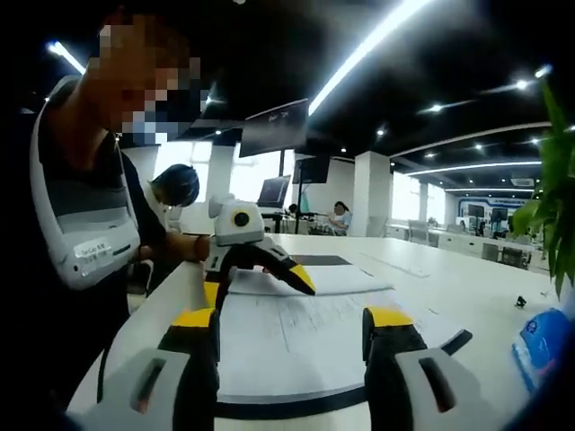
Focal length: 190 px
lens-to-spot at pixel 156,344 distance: 0.12 metres
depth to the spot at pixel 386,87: 2.13 metres
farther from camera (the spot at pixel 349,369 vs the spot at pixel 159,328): the spot at pixel 159,328
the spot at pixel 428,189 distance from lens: 5.09 metres
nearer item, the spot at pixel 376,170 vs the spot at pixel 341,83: the spot at pixel 341,83
